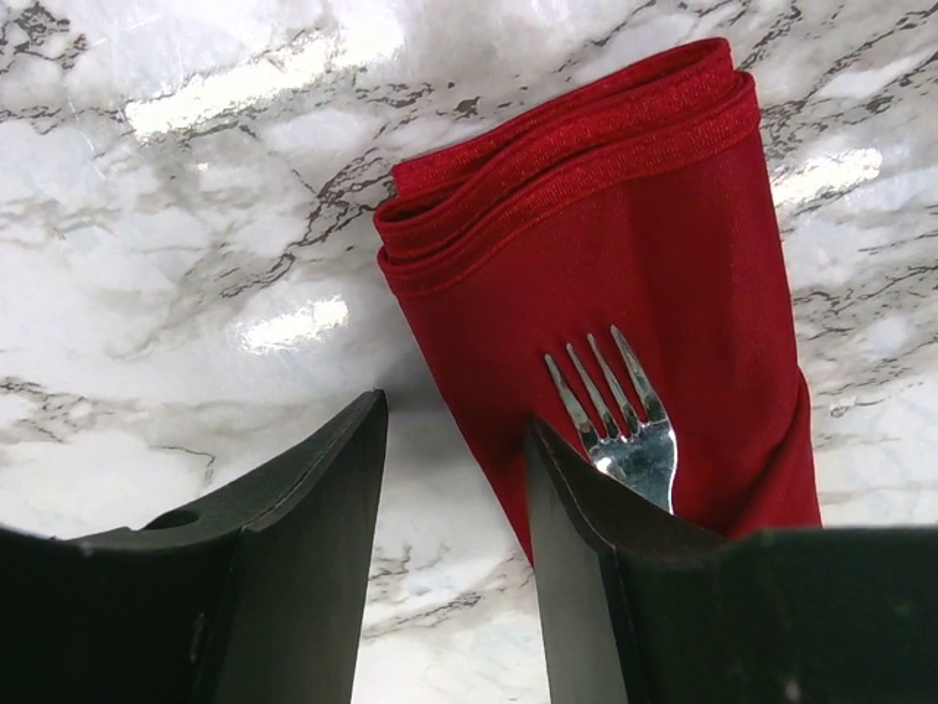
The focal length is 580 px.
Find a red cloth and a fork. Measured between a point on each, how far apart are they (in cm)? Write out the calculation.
Red cloth: pixel (617, 204), depth ≈ 12.5 cm
Fork: pixel (639, 458), depth ≈ 15.4 cm
Offset in the image plane ≈ 6.2 cm
Depth offset = 15.4 - 12.5 = 2.9 cm
Total distance = sqrt(offset in the image plane^2 + depth offset^2) = sqrt(6.2^2 + 2.9^2) = 6.8 cm
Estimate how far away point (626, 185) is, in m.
0.12
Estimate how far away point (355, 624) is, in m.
0.12
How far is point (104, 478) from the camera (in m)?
0.17
